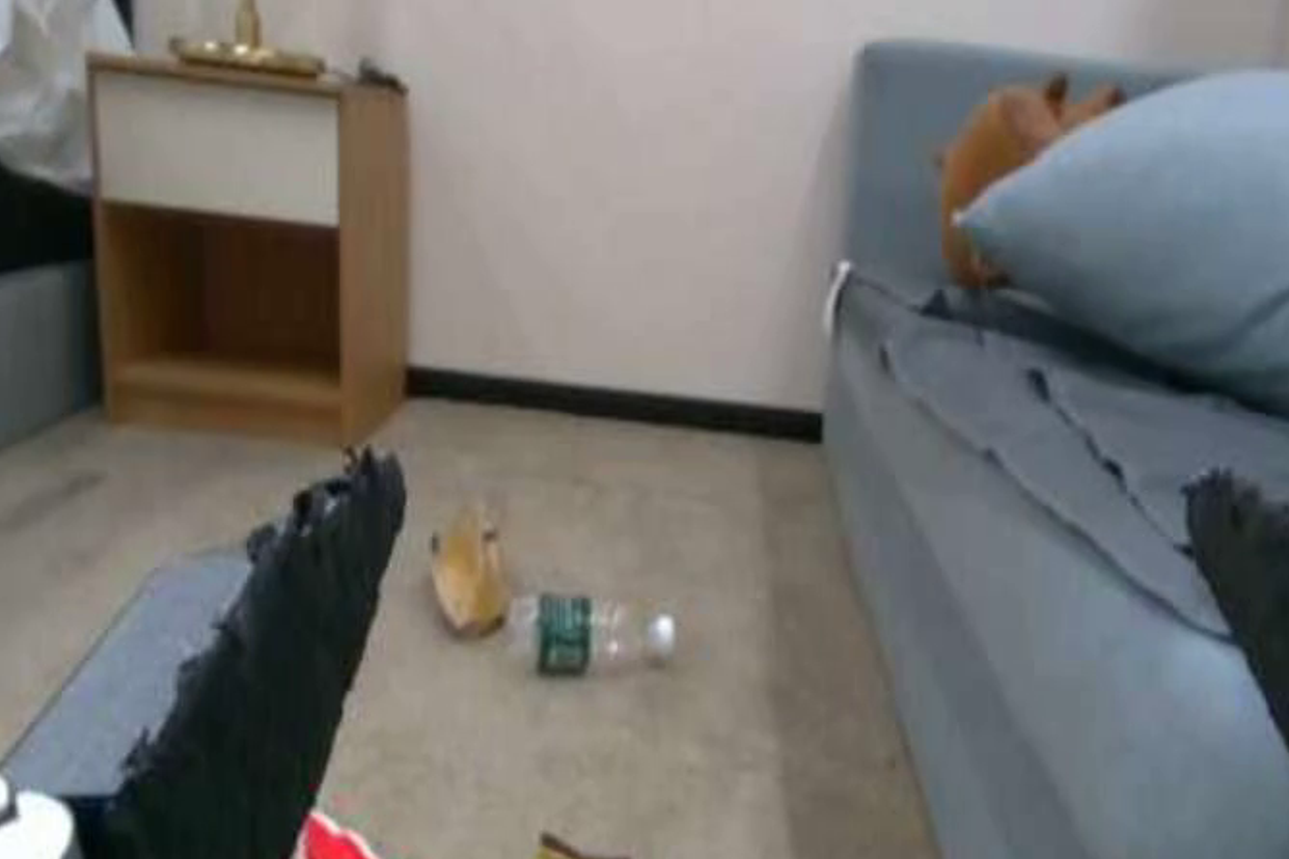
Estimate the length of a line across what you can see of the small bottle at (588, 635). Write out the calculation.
True size: about 19.6 cm
Edge pixels: (508, 635), (676, 635)
Size in pixels = 676 - 508 = 168 px
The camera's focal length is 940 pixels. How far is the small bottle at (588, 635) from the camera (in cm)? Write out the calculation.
Distance from the camera = focal length * true size / size in pixels = 940 * 19.6 / 168 = 109.7 cm
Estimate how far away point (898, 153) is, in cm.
163.9
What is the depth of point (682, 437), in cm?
181.0
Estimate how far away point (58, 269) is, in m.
1.470
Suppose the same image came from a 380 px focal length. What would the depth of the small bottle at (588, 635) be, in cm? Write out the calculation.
Distance from the camera = focal length * true size / size in pixels = 380 * 19.6 / 168 = 44.3 cm
